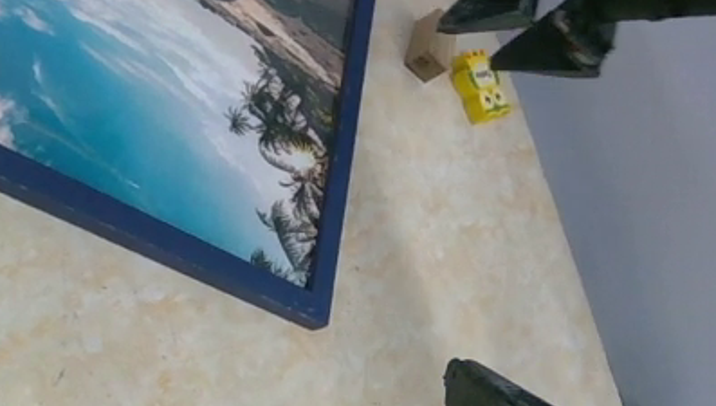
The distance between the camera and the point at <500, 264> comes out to 77.7 cm.
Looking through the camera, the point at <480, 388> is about 13.1 cm away.
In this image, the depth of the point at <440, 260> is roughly 71.6 cm.
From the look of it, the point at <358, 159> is 68.3 cm from the camera.
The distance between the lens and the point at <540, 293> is 80.7 cm.
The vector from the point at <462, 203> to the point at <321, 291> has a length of 22.5 cm.
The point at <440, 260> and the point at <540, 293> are 14.4 cm apart.
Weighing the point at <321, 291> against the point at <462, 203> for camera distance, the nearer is the point at <321, 291>.
